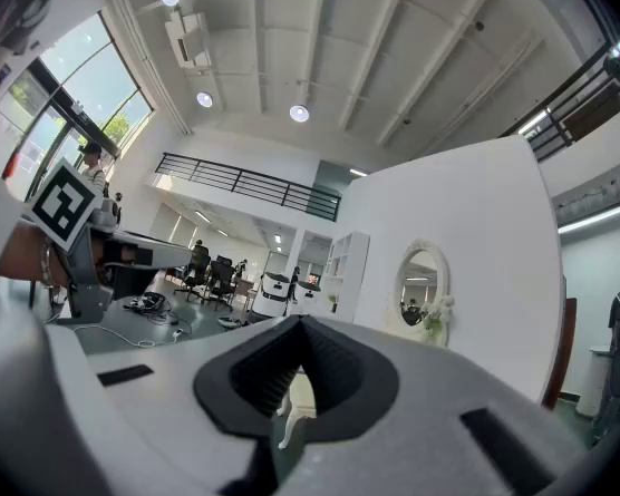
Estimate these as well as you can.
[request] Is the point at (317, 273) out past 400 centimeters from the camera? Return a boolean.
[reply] True
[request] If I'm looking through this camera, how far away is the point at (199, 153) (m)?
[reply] About 4.220 meters from the camera.
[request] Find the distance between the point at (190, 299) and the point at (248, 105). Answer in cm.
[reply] approx 592.3 centimeters
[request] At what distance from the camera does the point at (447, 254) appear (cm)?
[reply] Roughly 91.8 centimeters.
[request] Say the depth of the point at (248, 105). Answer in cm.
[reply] Around 417.2 centimeters.
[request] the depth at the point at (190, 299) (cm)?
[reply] Looks like 299.0 centimeters.
